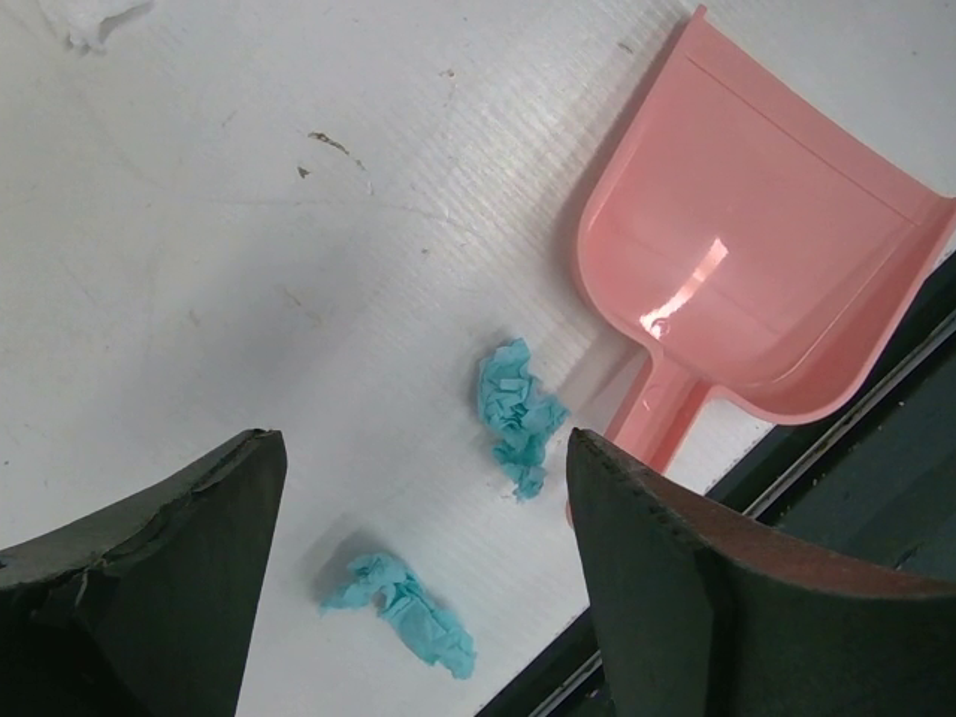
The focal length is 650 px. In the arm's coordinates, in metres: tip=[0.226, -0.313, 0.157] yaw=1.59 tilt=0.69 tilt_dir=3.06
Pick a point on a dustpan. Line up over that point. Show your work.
Dustpan: at (758, 269)
Where the gripper would land: (401, 347)
Offset right in the image ~ 0.157 m
Offset up in the image ~ 0.035 m
Image right, in the arm's axes = (cos(yaw), sin(yaw)) = (cos(1.59), sin(1.59)) = (-0.019, 1.000)
Image up, in the arm's axes = (-sin(yaw), cos(yaw)) = (-1.000, -0.019)
Move = offset right * image right + offset up * image up = 0.157 * (-0.019, 1.000) + 0.035 * (-1.000, -0.019) = (-0.038, 0.156) m
New position = tip + move = (0.226, -0.313) + (-0.038, 0.156) = (0.188, -0.157) m
Length of the move = sqrt((-0.038)**2 + 0.156**2) = 0.161 m
Lined up before the move (within 0.02 m)? 0.161 >= 0.02, so no
